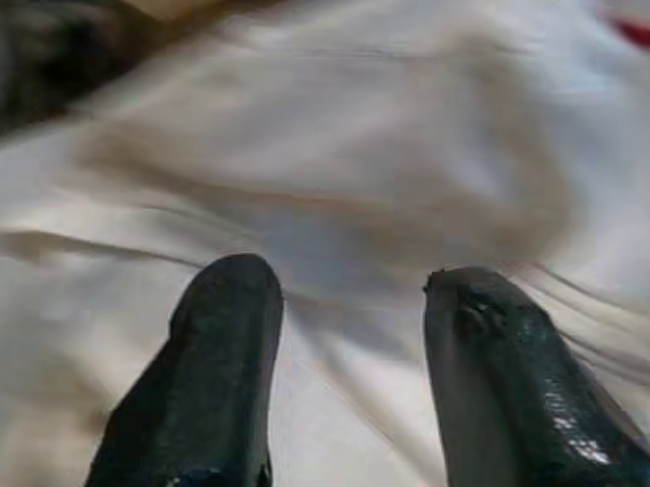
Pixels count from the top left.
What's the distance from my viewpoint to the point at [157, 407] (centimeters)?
Around 6.4 centimeters.
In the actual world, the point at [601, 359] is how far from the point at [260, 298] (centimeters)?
Around 31.1 centimeters.
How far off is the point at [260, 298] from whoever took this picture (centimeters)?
8.5 centimeters from the camera.
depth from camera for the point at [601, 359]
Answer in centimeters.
Approximately 34.9 centimeters.
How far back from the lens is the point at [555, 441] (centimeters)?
Its depth is about 6.2 centimeters.
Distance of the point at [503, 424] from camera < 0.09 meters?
yes
